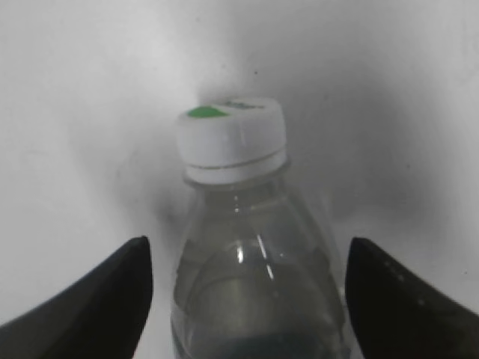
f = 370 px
<question>Alignment to the bottle cap at (232, 141), two components please: lateral and vertical. Answer in a sentence.</question>
<answer>The lateral and vertical move bringing the gripper in line with the bottle cap at (232, 141) is 0.5cm to the left and 3.8cm up.</answer>
<question>How far is the bottle cap at (232, 141) in front of your fingers, counting only the direction they point? Answer in a sentence.</question>
<answer>Projected onto the approach axis, the distance from the fingertips to the bottle cap at (232, 141) comes to 1.1cm.</answer>
